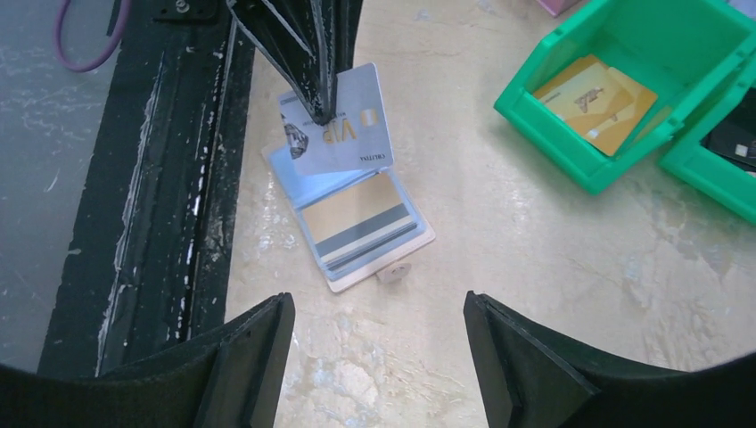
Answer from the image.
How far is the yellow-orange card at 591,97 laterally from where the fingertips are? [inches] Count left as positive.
-8.2
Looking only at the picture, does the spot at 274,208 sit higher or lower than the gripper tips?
higher
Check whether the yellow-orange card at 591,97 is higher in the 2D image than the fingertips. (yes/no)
yes
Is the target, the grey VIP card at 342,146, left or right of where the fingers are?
left
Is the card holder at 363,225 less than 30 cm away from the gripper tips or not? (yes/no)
yes
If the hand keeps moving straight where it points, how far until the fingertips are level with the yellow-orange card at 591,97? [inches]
10.7
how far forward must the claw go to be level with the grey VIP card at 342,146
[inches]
4.4
